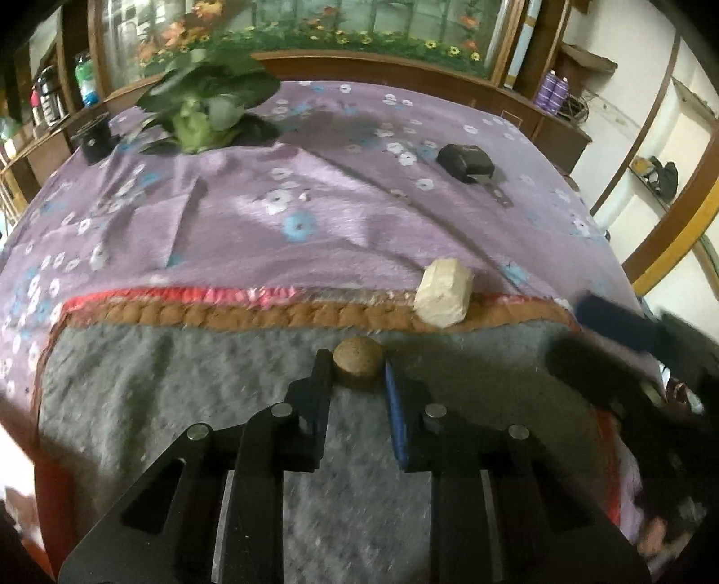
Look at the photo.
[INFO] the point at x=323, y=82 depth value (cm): 39.1
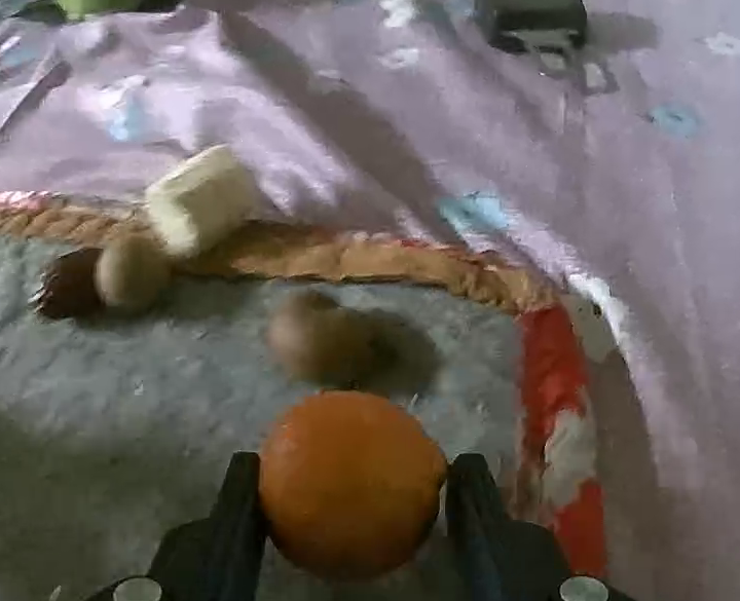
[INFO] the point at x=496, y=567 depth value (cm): 8.4
